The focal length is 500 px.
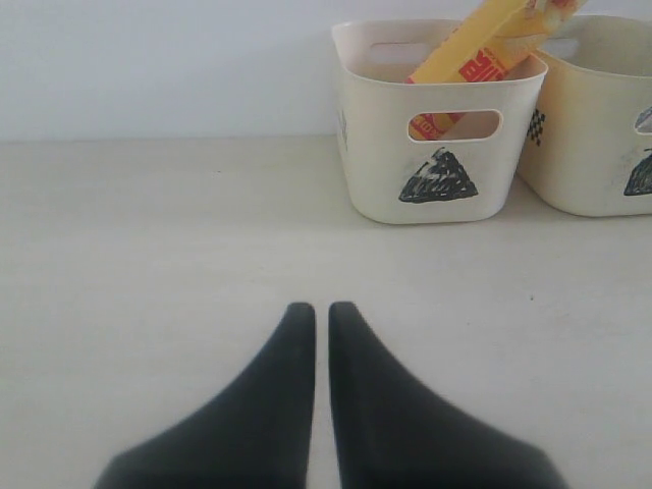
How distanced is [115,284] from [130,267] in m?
0.02

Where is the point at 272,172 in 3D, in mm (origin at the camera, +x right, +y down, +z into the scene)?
(-59, -57, 576)

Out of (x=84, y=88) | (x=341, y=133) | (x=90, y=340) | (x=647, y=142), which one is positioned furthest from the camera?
(x=84, y=88)

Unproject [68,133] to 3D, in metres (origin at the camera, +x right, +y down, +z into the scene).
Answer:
(-0.326, -0.113, 0.647)

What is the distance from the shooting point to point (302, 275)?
41.6 centimetres

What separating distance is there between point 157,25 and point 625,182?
520 mm

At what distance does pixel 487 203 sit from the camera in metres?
0.47

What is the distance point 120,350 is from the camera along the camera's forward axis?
0.35m

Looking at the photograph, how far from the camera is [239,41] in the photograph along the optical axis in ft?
1.97

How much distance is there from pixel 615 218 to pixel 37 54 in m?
0.66

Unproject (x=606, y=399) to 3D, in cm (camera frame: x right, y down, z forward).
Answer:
(17.5, 11.0, 31.4)

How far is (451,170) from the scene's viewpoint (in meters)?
0.44

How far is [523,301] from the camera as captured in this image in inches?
15.38

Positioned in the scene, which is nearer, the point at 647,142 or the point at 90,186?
the point at 647,142

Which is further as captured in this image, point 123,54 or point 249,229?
point 123,54

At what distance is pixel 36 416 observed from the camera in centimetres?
30.3

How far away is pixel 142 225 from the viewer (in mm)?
480

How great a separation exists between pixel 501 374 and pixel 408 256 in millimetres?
136

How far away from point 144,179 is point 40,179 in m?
0.11

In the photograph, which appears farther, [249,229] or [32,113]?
[32,113]

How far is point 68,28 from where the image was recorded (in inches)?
22.89

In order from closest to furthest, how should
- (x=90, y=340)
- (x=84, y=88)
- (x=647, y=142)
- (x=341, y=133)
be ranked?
(x=90, y=340) < (x=647, y=142) < (x=341, y=133) < (x=84, y=88)

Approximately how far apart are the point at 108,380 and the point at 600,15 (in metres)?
0.65
